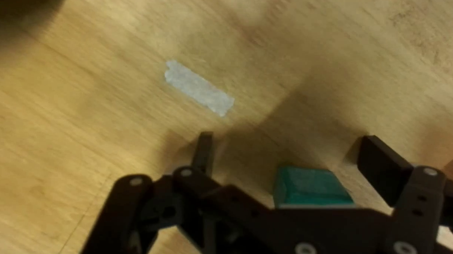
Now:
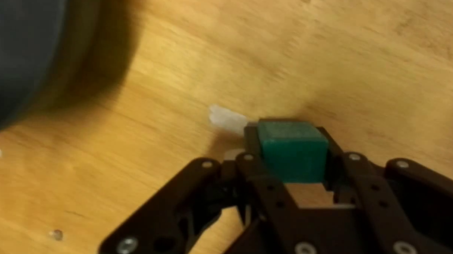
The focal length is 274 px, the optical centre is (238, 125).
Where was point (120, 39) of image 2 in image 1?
out of view
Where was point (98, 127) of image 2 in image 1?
[17, 58]
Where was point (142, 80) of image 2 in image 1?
[85, 9]
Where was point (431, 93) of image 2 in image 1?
[407, 96]
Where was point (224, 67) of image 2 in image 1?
[193, 16]
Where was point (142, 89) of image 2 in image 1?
[84, 21]
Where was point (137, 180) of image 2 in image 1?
[63, 133]
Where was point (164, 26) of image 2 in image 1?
out of view
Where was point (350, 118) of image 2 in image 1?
[321, 106]
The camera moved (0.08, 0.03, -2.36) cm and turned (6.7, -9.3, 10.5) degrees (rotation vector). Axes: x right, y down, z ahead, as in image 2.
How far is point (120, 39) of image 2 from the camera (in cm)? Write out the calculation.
In image 1: out of view, so can't triangulate
Depth ≈ 17.8 cm
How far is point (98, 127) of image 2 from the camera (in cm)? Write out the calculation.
In image 1: (17, 58)
Lens distortion: small
Without the rotation = (17, 58) rotated by (-6.7, 9.3, -10.5) degrees = (80, 129)
Parallax in x = 80 − 98 = -18 px
Pixels from centre = 80 − 238 = -158 px
Depth = (focal length × move right − pixels from centre × move ahead) / parallax = (274 × 0.08 − (-158) × (-2.36)) / (-18) = (21.92 − 372.88) / (-18) = -350.96 / (-18) = 19.5 cm
